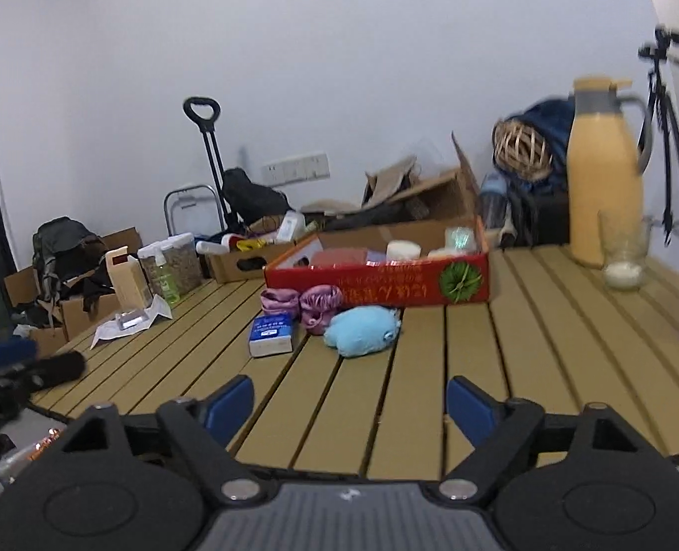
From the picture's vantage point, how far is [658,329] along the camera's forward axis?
30.3cm

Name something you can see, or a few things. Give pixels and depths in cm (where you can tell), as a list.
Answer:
- red open box (390, 284): 49.4 cm
- pink satin scrunchie (322, 300): 49.0 cm
- glass (624, 251)
- yellow thermos jug (604, 173): 43.9 cm
- light blue plush toy (364, 329): 41.0 cm

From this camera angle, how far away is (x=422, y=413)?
29.5 cm

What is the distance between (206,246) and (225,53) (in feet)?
3.068

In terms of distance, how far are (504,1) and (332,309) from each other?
1.206m

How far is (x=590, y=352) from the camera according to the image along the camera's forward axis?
0.310 metres

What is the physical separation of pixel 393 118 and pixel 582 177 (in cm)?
79.9

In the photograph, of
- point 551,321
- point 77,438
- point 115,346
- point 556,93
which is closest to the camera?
point 77,438

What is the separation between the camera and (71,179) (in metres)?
1.551

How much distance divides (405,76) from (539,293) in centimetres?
94.1

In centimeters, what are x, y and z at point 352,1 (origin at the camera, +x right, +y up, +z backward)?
(3.7, 96.2, -103.3)

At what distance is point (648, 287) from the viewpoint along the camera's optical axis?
39.1 cm

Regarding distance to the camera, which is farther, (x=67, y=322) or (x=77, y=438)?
(x=67, y=322)

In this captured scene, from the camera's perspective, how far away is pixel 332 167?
49.85 inches

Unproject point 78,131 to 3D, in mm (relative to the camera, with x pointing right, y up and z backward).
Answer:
(-1337, 755, -1449)

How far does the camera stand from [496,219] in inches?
30.25

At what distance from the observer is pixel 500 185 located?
80.5cm

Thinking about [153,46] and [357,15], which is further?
[153,46]
